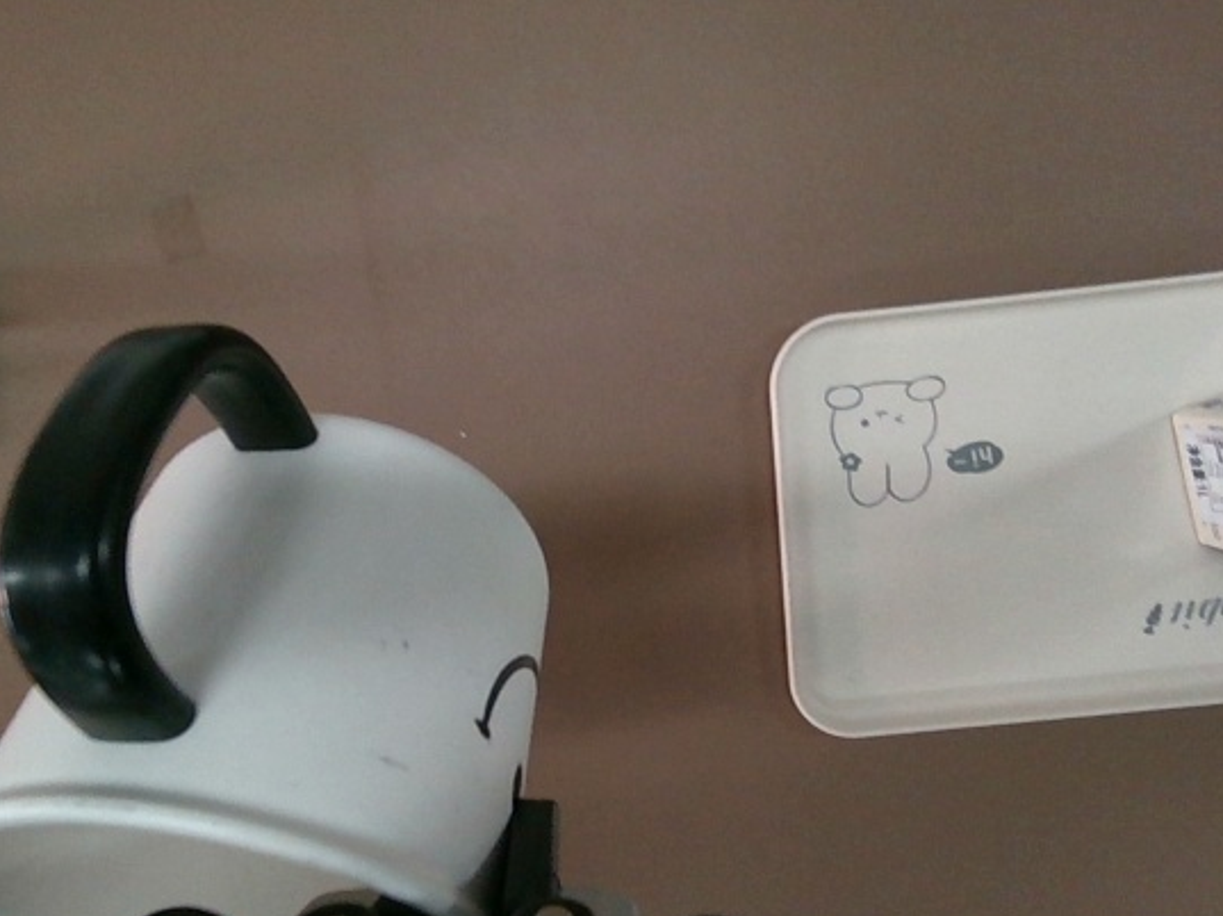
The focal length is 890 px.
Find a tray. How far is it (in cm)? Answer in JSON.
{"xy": [996, 563], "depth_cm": 45.3}
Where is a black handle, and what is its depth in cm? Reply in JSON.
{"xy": [76, 491], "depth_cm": 9.8}
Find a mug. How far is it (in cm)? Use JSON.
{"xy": [278, 655], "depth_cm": 13.1}
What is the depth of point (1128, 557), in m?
0.450
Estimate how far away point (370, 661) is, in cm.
13.7
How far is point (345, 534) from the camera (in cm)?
14.8
